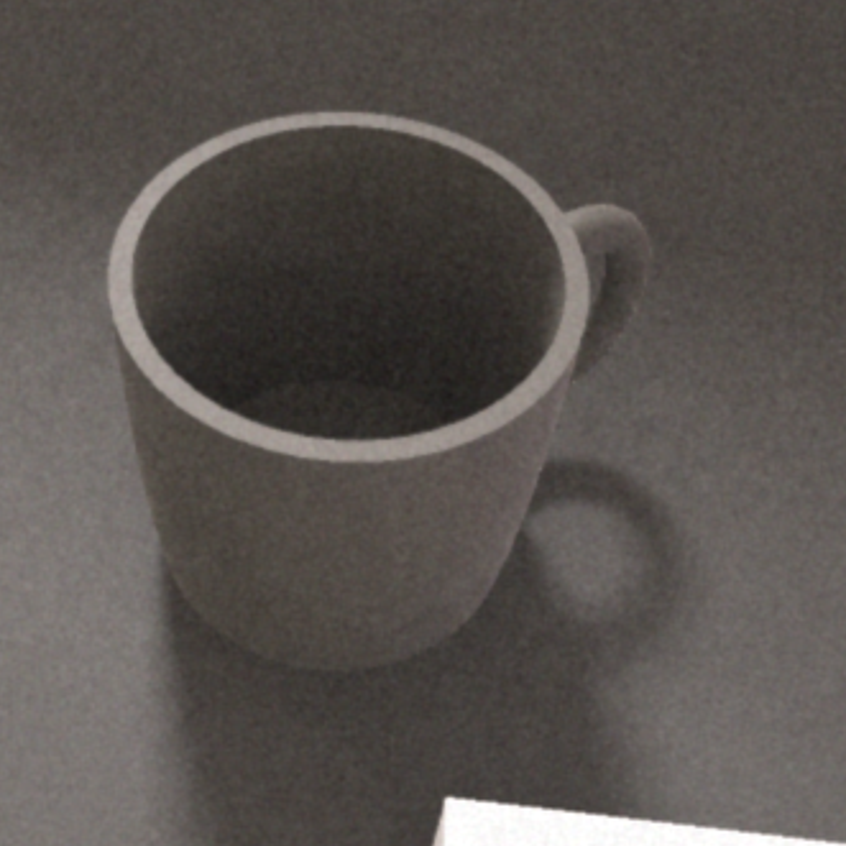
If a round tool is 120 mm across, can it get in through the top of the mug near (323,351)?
nope
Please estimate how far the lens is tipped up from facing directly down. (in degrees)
37
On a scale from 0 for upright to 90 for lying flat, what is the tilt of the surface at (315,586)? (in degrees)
2
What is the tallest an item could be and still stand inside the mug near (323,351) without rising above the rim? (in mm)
82
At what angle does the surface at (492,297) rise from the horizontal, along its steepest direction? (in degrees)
89
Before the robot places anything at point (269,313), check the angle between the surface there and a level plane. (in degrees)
87
